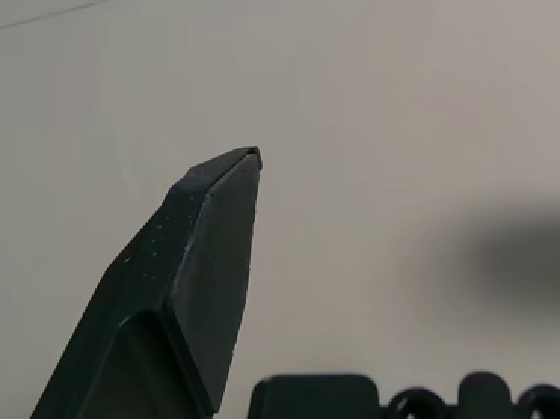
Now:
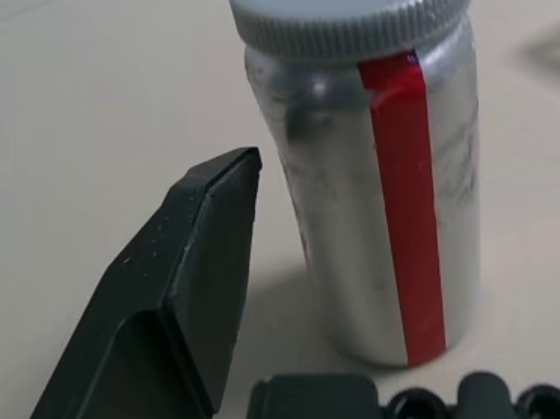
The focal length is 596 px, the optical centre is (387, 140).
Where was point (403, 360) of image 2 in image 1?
out of view
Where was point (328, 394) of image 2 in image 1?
on the gripper
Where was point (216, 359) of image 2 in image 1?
on the gripper
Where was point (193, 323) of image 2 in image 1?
on the gripper
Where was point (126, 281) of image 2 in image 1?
on the gripper
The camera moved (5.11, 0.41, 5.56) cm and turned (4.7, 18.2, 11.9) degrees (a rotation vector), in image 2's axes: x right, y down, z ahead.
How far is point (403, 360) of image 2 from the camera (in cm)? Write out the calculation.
In image 1: out of view, so can't triangulate
Depth ≈ 16.8 cm
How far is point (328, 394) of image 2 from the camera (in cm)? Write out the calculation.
In image 1: it moves with the camera, so can't triangulate
Depth ≈ 6.4 cm
